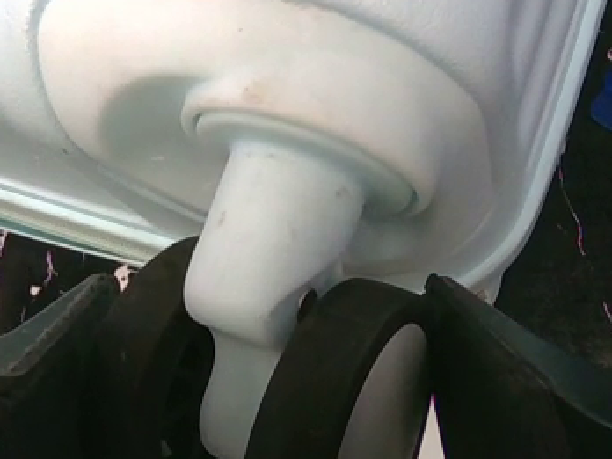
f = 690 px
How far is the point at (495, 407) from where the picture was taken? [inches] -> 3.2 in.
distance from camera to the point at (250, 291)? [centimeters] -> 10.6 cm.
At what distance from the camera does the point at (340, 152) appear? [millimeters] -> 109 mm.
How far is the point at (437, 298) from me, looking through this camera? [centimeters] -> 12.0 cm.
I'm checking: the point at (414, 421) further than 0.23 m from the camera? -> Nope.
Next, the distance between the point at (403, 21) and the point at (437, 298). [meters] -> 0.047 m.
